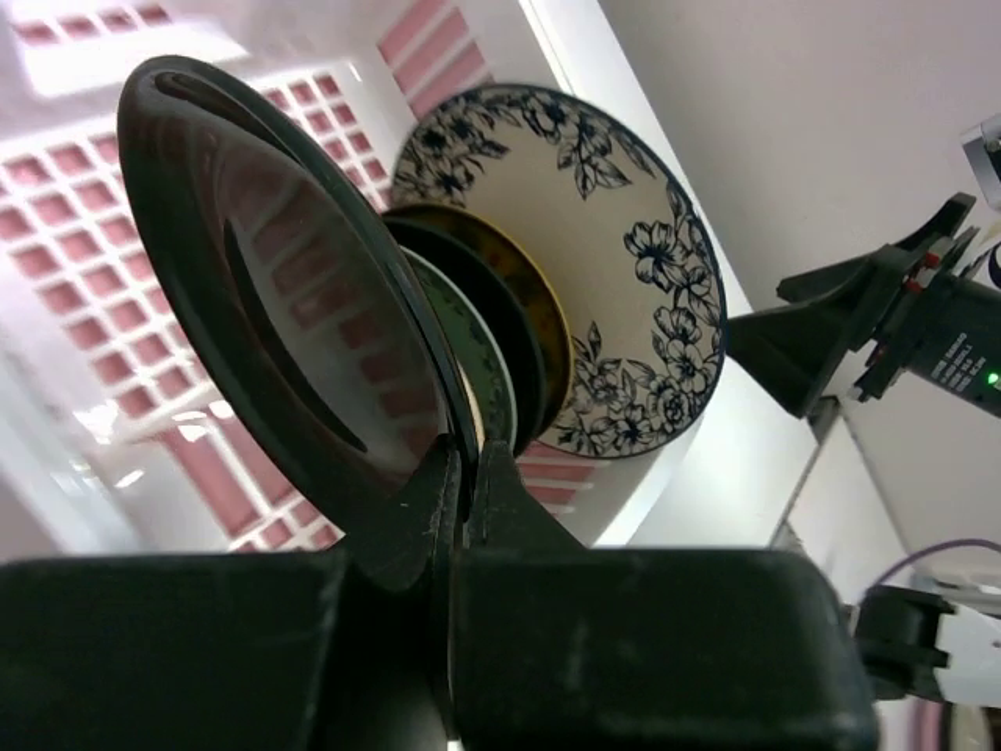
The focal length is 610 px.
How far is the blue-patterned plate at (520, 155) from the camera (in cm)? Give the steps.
Real span: about 20.0 cm
Edge pixels: (471, 90), (684, 429)
Span in the image = sqrt((684 - 471)^2 + (429 - 90)^2) = 400 px
Depth = focal length * real span / span in the image = 610 * 20.0 / 400 = 30.5 cm
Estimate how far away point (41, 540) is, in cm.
28.3
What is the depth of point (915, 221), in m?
0.611
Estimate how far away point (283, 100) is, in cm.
38.1
